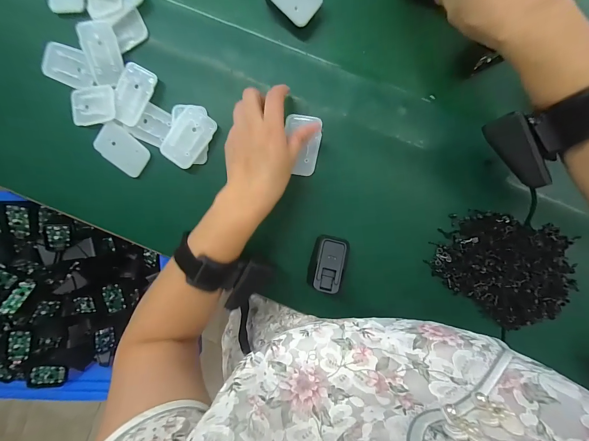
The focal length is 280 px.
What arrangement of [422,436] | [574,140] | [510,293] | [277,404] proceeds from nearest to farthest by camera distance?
[422,436]
[277,404]
[574,140]
[510,293]

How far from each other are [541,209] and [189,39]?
1.534 feet

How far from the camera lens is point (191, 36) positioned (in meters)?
0.333

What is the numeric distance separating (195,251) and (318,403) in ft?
0.557

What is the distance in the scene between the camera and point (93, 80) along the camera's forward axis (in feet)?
1.107

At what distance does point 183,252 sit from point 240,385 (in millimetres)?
145

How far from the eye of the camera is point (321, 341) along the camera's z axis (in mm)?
225

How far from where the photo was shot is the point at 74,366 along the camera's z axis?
0.537 m

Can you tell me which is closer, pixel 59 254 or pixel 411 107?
pixel 411 107

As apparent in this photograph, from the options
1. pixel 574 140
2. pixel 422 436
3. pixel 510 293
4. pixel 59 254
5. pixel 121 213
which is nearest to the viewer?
pixel 422 436

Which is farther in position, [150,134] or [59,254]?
[59,254]

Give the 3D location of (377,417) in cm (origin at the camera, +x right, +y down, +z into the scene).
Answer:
(5.1, 12.2, 17.1)

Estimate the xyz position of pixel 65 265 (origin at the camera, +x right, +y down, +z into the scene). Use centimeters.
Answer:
(-44.9, 8.7, 54.1)

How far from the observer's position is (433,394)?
192 mm

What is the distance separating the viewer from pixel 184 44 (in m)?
0.333

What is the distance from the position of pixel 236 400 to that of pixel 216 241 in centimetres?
13.6

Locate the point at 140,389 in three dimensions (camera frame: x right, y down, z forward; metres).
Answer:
(-0.136, 0.149, 0.243)

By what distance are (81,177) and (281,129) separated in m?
0.593

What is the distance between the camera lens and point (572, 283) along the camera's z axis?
32.8cm

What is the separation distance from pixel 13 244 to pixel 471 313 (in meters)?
0.739

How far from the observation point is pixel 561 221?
320mm

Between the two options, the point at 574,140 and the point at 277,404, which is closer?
the point at 277,404

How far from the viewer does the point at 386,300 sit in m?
0.364
